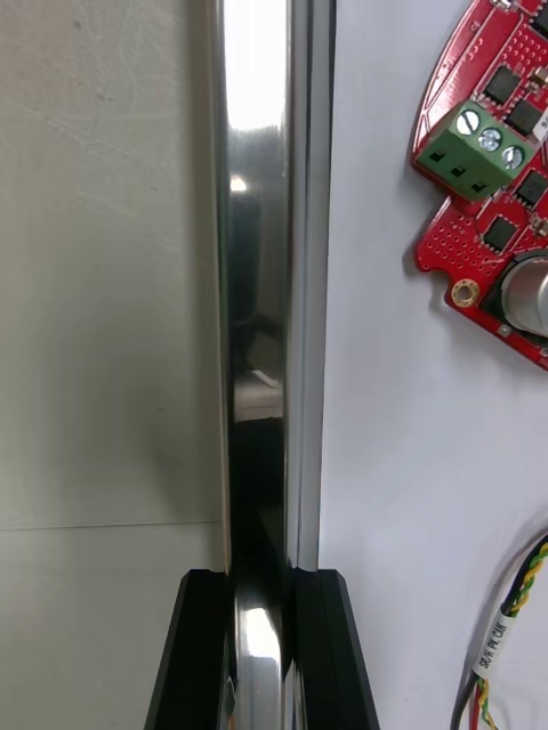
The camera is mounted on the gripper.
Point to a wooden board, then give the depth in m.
Not in view.

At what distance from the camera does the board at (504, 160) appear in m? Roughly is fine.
Around 0.09 meters.

